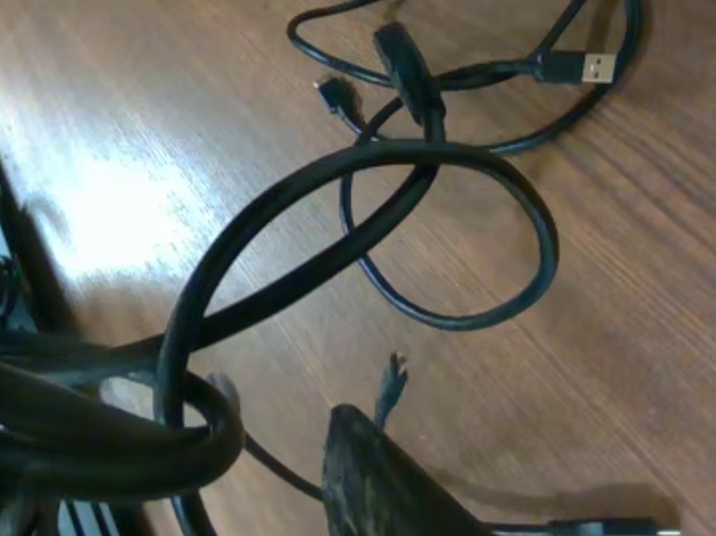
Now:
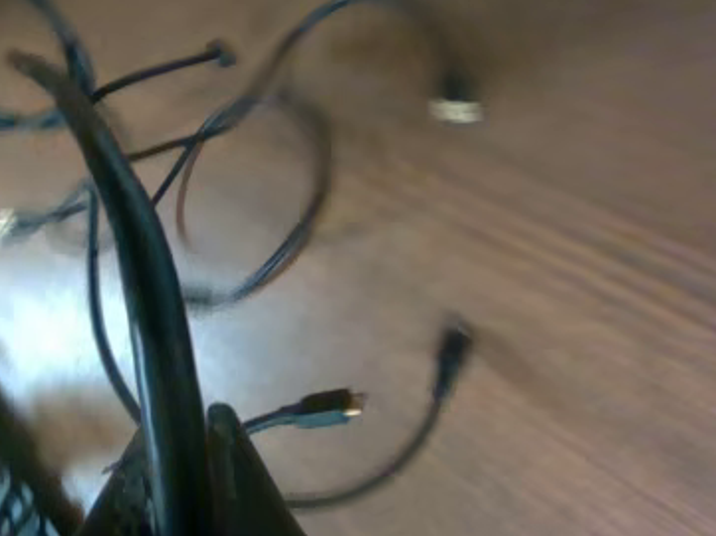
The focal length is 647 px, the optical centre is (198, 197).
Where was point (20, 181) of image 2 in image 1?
[125, 44]
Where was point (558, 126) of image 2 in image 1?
out of view
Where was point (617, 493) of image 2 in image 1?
out of view
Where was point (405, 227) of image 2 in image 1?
[626, 257]
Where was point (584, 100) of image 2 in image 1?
out of view
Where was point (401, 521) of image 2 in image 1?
out of view
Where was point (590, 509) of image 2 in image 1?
out of view
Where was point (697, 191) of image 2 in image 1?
out of view
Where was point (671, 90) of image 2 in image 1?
out of view
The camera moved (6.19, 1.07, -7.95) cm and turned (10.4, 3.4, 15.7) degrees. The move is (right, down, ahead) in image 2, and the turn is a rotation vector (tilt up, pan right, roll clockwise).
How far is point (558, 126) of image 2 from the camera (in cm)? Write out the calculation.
Match in image 1: out of view, so can't triangulate
Estimated depth ≈ 33.0 cm
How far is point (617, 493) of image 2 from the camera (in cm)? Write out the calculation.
Match in image 1: out of view, so can't triangulate
Estimated depth ≈ 27.4 cm
